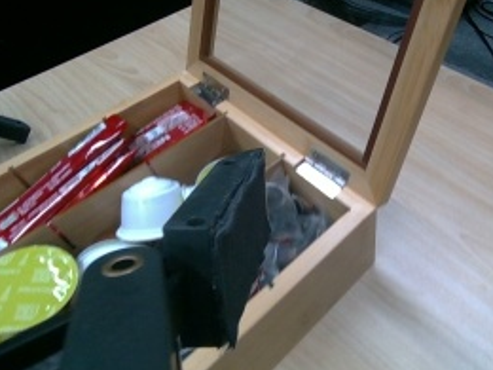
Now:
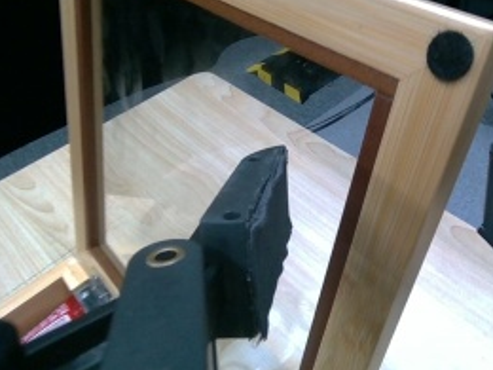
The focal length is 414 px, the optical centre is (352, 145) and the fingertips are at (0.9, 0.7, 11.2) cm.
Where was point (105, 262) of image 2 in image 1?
[216, 66]
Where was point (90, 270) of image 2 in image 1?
[199, 76]
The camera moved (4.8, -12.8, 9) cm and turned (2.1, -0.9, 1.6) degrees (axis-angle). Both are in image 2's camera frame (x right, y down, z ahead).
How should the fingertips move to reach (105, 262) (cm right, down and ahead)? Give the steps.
In image 1: (216, 66)
Lens distortion: small
With the camera's turn undone = (216, 66) rotated by (-2.1, 0.9, -1.6) degrees = (222, 86)
Disparity in y = 86 - 262 = -176 px
Pixels from centre = 86 - 145 = -59 px
Depth = (focal length · move down - pixels from centre · move ahead) / disparity = (414 · (-12.8) - (-59) · 9) / (-176) = (-5299.2 - (-531)) / (-176) = -4768.2 / (-176) = 27.1 cm
Right of the camera = (x - centre x) · depth / focal length = (105 - 352) · 27.1 / 414 = -16.2 cm
Down from the camera = (y - centre y) · depth / focal length = (262 - 145) · 27.1 / 414 = 7.7 cm
From the fingertips = (right, down, depth) - fingertips = (-16.2, 7.7, 27.1) - (0.9, 0.7, 11.2) = (-17.1, 7.0, 15.9) cm
Between the fingers? no
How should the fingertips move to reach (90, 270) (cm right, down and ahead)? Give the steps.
In image 1: (199, 76)
Lens distortion: small
With the camera's turn undone = (199, 76) rotated by (-2.1, 0.9, -1.6) degrees = (205, 96)
Disparity in y = 96 - 270 = -174 px
Pixels from centre = 96 - 145 = -49 px
Depth = (focal length · move down - pixels from centre · move ahead) / disparity = (414 · (-12.8) - (-49) · 9) / (-174) = (-5299.2 - (-441)) / (-174) = -4858.2 / (-174) = 27.9 cm
Right of the camera ≈ -17.9 cm
Down from the camera ≈ 8.5 cm
From the fingertips = (right, down, depth) - fingertips = (-17.9, 8.5, 27.9) - (0.9, 0.7, 11.2) = (-18.8, 7.8, 16.7) cm
Between the fingers? no
